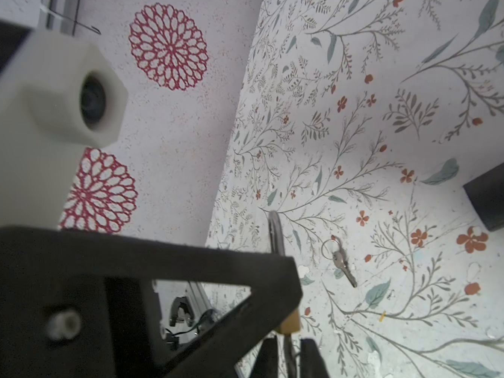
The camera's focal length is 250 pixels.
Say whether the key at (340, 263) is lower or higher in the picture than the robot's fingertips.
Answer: higher
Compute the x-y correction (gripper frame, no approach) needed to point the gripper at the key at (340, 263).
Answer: 5.4 centimetres right, 7.3 centimetres down
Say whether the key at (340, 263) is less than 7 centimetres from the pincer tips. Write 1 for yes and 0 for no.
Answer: 0
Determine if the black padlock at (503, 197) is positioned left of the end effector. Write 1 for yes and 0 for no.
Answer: 0
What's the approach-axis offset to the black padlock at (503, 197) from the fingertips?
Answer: 7.1 centimetres
